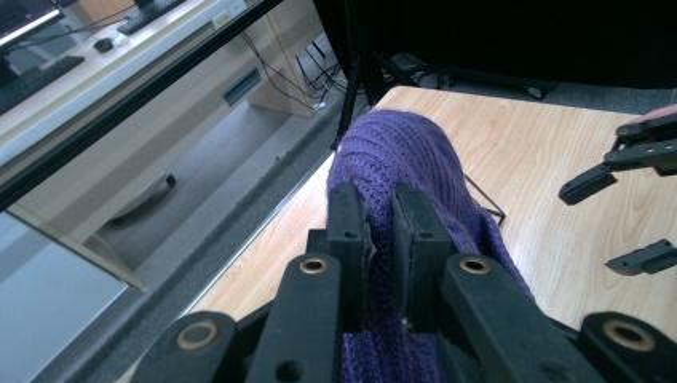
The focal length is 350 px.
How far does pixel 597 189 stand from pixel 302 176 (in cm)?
132.8

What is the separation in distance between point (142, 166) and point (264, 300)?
1052 millimetres

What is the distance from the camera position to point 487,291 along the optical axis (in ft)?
0.203

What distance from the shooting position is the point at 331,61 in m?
2.179

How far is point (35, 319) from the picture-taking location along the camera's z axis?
3.839 feet

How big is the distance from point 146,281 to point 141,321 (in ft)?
0.593

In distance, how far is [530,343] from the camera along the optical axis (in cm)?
5.1

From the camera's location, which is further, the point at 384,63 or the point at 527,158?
the point at 384,63

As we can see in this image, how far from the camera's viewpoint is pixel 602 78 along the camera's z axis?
1.285 m

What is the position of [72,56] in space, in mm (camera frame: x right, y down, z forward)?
(-990, -503, 1277)

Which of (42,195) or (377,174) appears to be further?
(42,195)

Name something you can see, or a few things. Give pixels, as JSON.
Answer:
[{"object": "beanie", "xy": [415, 152]}]

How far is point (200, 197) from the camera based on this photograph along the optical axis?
168.9cm

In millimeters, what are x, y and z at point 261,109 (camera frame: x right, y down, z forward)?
(-464, -492, 2065)

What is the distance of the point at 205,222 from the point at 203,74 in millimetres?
637

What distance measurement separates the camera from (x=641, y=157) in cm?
25.6

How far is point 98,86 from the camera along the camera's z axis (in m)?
1.099

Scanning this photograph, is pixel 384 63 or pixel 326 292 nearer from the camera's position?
pixel 326 292
